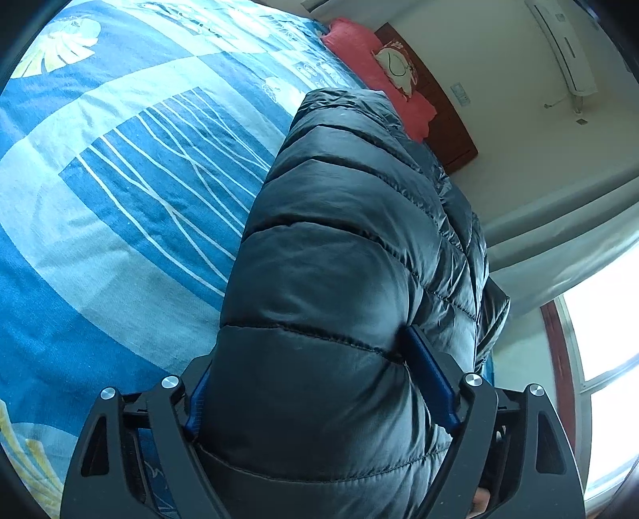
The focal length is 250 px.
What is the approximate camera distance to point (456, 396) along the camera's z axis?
6.5 centimetres

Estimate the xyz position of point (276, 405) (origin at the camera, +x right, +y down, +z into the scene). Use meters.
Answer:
(-0.014, 0.041, 0.063)

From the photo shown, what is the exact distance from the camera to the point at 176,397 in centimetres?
6.1

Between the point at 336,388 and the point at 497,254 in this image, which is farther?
the point at 497,254

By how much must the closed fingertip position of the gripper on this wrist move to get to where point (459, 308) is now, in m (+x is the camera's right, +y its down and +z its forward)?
(0.083, -0.009, 0.002)

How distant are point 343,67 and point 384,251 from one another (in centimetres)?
105.9

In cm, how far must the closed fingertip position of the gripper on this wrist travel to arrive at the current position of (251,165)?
12.8

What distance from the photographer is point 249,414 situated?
62 mm

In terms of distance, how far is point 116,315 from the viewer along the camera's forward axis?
0.076 metres

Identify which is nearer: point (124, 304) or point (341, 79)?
point (124, 304)

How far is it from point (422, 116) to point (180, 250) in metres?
1.484

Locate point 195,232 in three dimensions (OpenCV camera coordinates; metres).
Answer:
(-0.070, -0.019, 0.121)

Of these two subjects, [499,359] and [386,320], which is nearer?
[386,320]

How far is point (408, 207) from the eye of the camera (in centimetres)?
11.8

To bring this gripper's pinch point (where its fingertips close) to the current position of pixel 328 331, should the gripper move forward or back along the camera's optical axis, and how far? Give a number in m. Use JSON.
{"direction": "back", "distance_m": 0.054}

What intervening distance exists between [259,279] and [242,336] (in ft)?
0.069

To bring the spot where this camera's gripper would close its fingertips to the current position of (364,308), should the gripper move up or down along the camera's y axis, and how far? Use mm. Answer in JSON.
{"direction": "up", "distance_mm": 20}

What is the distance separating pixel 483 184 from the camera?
1260mm

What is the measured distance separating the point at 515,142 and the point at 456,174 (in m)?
0.593

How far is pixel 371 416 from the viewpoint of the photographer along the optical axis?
72mm

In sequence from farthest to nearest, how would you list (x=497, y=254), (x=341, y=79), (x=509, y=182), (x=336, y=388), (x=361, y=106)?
(x=509, y=182) > (x=497, y=254) > (x=341, y=79) > (x=361, y=106) > (x=336, y=388)

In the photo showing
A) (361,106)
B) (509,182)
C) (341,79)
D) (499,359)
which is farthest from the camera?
(509,182)

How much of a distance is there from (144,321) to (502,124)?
2.129 metres

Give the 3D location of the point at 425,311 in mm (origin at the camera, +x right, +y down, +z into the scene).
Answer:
(50, 22, 113)

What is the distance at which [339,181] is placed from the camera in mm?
107

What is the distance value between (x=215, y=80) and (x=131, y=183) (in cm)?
14.1

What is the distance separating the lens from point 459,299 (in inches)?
5.27
